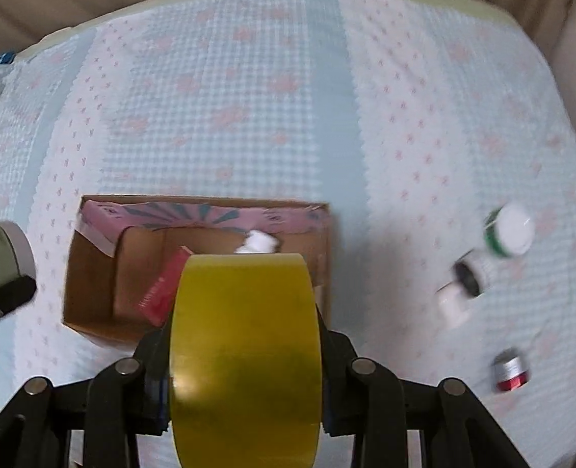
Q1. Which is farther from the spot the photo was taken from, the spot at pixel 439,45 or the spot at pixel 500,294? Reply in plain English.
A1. Between the spot at pixel 439,45 and the spot at pixel 500,294, the more distant from the lens is the spot at pixel 439,45.

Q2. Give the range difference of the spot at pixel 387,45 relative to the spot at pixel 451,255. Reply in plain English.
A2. In this image, the spot at pixel 387,45 is behind the spot at pixel 451,255 by roughly 0.079 m.

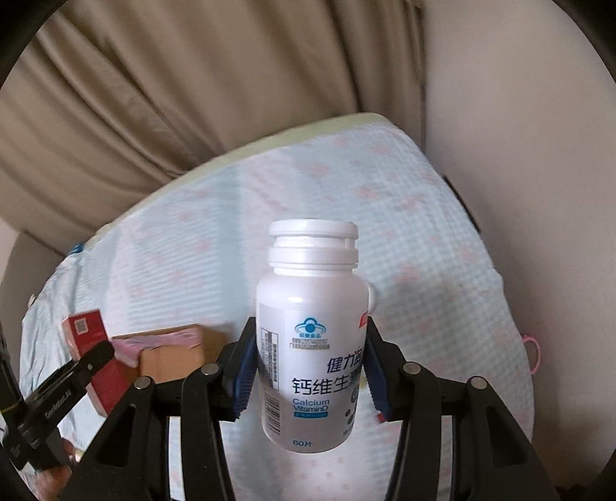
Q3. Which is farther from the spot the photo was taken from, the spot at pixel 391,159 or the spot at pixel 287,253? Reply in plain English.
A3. Between the spot at pixel 391,159 and the spot at pixel 287,253, the more distant from the lens is the spot at pixel 391,159.

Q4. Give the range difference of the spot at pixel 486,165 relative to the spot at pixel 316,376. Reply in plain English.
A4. In this image, the spot at pixel 486,165 is behind the spot at pixel 316,376 by roughly 0.353 m.

